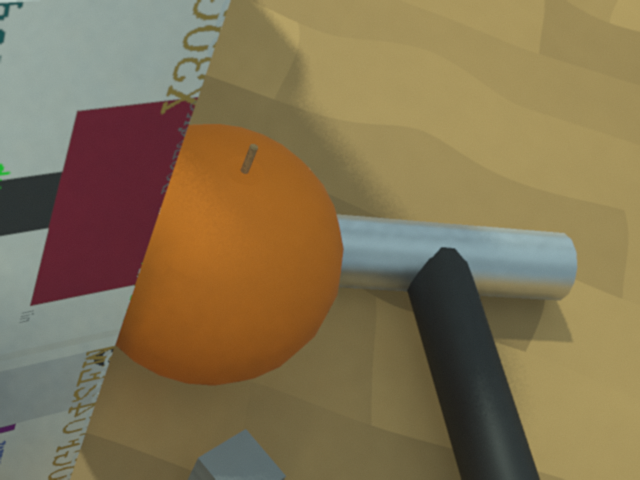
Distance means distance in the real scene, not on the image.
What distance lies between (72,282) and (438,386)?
175mm

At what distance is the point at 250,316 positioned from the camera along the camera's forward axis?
0.35 m

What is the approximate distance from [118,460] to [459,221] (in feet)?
0.61

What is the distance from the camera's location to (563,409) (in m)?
0.44

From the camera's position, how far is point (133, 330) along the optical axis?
358 millimetres

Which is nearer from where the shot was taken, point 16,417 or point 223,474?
point 16,417

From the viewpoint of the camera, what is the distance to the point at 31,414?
1.031 ft

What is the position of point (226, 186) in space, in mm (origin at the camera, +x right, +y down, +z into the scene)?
(-27, -16, 354)

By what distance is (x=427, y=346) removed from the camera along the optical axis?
0.43 meters

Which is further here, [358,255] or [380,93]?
[380,93]

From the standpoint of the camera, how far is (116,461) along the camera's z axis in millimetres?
371

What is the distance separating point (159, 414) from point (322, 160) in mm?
147

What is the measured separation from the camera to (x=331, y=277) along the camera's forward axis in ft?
1.22

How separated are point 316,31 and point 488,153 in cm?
9.6

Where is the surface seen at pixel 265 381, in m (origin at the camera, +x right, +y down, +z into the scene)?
(-0.018, 0.048, 0.409)

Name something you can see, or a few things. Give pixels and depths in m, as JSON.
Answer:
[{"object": "hammer", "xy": [459, 321], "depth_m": 0.422}]

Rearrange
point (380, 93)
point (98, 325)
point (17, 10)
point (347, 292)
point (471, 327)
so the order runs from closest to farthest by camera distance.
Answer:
1. point (17, 10)
2. point (98, 325)
3. point (471, 327)
4. point (347, 292)
5. point (380, 93)

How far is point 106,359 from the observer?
0.31 meters
